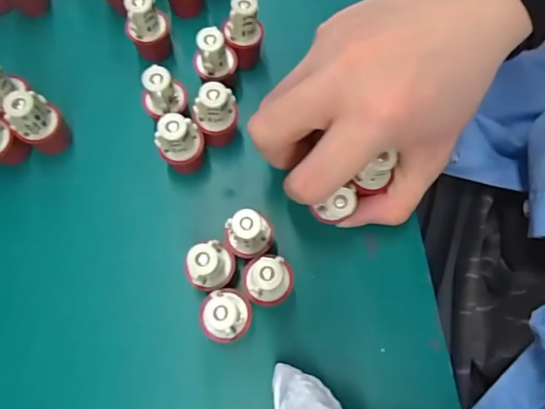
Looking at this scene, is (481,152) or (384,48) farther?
(481,152)

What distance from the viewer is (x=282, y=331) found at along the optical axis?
0.858 ft

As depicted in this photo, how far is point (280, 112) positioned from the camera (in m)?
0.20

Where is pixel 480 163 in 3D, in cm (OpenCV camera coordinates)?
(15.1, -3.0, 34.0)

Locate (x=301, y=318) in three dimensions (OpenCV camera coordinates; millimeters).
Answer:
(16, 61, 262)

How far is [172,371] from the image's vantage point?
49.2 cm

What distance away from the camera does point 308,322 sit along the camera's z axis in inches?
10.27

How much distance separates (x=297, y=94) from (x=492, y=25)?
96 mm

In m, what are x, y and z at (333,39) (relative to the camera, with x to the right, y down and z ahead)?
(0.027, -0.074, 0.209)

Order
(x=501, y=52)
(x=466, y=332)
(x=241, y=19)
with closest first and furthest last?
(x=501, y=52)
(x=241, y=19)
(x=466, y=332)

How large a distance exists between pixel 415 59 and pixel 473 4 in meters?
0.04

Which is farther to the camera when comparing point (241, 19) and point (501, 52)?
point (241, 19)

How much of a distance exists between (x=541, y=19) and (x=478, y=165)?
0.14 meters

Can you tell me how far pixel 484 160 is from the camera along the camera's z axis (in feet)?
1.11

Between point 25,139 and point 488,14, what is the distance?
234 millimetres

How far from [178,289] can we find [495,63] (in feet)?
1.35

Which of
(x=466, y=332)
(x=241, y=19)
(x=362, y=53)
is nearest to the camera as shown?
(x=362, y=53)

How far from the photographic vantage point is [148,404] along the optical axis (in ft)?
1.54

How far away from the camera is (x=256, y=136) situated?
0.21 meters

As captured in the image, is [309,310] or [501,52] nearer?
[501,52]

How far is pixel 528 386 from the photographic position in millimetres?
292

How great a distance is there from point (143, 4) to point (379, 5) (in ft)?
0.40

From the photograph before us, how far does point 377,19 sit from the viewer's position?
0.21m
